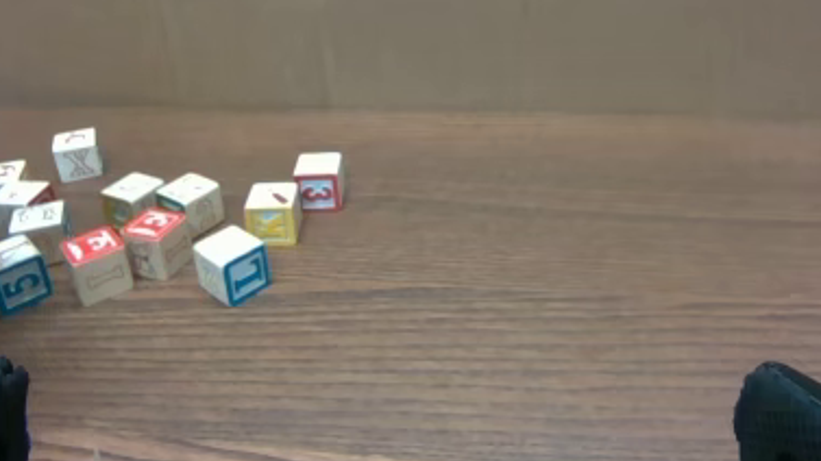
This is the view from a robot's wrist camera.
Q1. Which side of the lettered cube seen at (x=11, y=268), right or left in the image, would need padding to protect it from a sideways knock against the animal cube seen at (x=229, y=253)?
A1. right

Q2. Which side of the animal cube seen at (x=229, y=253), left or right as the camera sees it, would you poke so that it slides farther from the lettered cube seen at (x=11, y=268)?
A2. left

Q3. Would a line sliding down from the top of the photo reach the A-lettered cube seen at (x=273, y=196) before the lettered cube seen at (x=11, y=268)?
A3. yes

